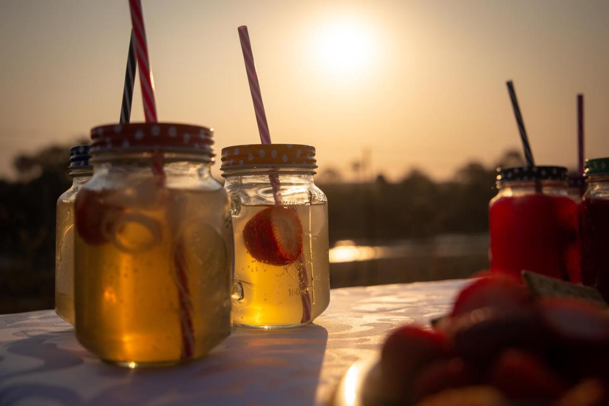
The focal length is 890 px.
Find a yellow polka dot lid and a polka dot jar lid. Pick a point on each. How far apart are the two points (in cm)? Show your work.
Yellow polka dot lid: at (268, 156), depth ≈ 62.6 cm
Polka dot jar lid: at (152, 138), depth ≈ 51.6 cm
Difference in the image plane ≈ 6.3 cm
Depth difference = 62.6 − 51.6 = 11.0 cm
Straight-line distance = √(difference in the image plane² + depth difference²) = √(6.3² + 11.0²) = 12.7 cm
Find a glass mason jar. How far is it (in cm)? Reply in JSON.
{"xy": [152, 245], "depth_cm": 50.6}
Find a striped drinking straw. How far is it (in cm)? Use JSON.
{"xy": [266, 140], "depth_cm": 67.1}
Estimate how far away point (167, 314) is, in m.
0.508
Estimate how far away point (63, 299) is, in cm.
61.6
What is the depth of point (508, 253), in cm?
69.8
